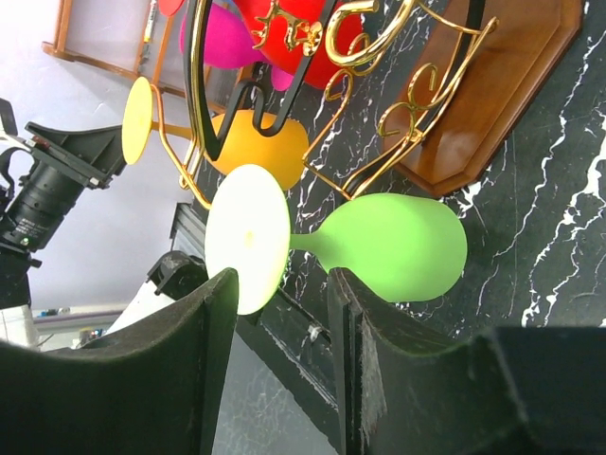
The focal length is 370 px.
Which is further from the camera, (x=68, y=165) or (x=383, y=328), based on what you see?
(x=68, y=165)

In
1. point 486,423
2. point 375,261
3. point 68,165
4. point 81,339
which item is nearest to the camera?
point 486,423

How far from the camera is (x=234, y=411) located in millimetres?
686

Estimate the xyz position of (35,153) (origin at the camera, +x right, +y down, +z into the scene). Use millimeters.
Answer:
(-311, -90, 427)

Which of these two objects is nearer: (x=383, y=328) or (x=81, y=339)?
(x=383, y=328)

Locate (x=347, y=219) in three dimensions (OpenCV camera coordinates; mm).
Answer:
(27, -7, 236)

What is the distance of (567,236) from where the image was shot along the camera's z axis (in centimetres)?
30.9

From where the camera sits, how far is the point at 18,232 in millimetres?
447

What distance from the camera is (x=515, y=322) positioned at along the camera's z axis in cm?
33.5

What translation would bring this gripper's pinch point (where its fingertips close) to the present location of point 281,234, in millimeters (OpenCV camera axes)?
(-2, -15, 15)

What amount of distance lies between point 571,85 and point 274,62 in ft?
0.85

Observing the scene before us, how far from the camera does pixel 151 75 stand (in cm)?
70.7

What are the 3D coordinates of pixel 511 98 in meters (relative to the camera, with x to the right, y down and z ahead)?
(0.189, -0.120, 0.334)

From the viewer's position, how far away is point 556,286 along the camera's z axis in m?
0.31

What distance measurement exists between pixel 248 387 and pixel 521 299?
48.4cm

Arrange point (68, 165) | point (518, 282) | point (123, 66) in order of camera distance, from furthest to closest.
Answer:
1. point (123, 66)
2. point (68, 165)
3. point (518, 282)

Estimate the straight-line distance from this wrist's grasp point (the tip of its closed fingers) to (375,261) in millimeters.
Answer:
94

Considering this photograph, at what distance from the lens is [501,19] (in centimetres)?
34.5

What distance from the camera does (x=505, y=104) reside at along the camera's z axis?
13.28 inches

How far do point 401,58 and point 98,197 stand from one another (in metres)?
0.67

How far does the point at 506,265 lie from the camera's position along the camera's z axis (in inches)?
13.53

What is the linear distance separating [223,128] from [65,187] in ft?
1.03

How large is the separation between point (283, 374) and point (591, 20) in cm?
55.3

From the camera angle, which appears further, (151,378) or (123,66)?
(123,66)

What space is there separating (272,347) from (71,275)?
526mm

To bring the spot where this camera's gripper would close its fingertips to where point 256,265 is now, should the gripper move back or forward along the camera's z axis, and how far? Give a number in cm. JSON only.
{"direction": "forward", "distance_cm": 3.0}

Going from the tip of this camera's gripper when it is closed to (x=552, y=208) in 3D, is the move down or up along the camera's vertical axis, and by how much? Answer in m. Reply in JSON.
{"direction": "up", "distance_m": 0.037}
